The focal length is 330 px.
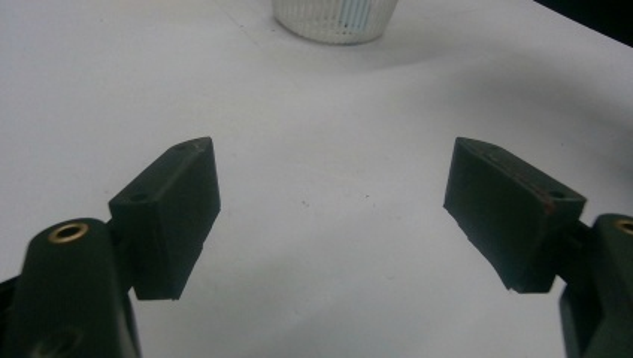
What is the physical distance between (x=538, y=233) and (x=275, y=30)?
299 mm

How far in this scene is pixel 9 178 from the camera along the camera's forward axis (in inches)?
6.33

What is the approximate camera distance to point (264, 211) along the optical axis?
178mm

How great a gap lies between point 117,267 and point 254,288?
94 millimetres

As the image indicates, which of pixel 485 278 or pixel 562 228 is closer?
pixel 562 228

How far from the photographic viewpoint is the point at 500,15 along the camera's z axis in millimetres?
475

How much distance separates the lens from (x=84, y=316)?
5.1 cm

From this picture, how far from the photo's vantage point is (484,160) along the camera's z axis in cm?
8.9

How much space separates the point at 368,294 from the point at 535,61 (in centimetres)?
38.5

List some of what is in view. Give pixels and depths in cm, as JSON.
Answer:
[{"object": "basket", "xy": [333, 17], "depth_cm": 29.2}]

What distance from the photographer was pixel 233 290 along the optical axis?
0.483ft

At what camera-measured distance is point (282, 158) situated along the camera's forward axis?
205 millimetres

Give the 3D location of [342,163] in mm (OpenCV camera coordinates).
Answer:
(17, -10, 213)

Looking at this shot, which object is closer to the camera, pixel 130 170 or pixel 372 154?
pixel 130 170

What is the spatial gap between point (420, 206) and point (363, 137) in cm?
6.5

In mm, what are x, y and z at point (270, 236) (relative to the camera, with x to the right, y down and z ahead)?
(-24, 30, 168)

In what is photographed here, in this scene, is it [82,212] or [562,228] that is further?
[82,212]

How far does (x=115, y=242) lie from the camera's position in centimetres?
7.2
